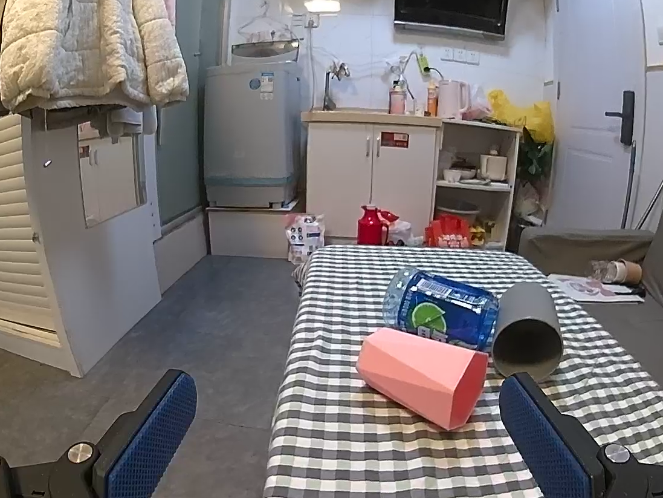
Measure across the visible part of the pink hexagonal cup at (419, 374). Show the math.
Physical size ≈ 5.7 cm
Opposite edges: (410, 410), (429, 339)
Size in pixels = √((429 - 410)² + (410 - 339)²) = 73 px
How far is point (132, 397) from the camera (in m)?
0.947
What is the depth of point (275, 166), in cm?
191.7
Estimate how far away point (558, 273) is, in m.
1.121
